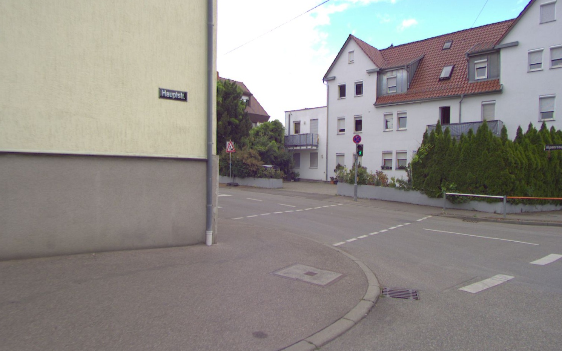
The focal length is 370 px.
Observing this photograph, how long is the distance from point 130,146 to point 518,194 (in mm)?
15313

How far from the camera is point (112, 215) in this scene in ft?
20.0

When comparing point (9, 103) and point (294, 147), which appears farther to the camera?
point (294, 147)

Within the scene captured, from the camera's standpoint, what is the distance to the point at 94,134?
5951 millimetres

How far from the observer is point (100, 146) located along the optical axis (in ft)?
19.6

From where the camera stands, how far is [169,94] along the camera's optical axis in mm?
6638

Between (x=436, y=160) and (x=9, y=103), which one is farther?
(x=436, y=160)

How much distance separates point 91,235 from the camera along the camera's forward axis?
5.89 metres

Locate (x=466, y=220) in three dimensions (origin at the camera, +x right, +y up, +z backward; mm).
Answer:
(6537, -1538, -13351)

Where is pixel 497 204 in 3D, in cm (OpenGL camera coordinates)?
(878, -114, -1546)

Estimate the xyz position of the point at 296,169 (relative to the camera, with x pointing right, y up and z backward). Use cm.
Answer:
(146, 52, -3586)

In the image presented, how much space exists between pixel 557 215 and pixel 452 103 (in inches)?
517

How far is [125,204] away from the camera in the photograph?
245 inches

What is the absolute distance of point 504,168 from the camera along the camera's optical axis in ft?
50.2

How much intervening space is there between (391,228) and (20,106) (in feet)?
30.4

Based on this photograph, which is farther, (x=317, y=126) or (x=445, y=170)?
(x=317, y=126)

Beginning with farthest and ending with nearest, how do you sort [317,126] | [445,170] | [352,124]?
[317,126] > [352,124] > [445,170]

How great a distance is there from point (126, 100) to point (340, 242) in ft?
17.4

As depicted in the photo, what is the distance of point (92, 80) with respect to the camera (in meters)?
5.92

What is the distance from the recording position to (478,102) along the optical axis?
83.2 ft

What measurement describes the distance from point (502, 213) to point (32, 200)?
15586mm

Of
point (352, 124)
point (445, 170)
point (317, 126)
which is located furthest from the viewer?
point (317, 126)

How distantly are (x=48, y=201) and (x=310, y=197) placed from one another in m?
14.6
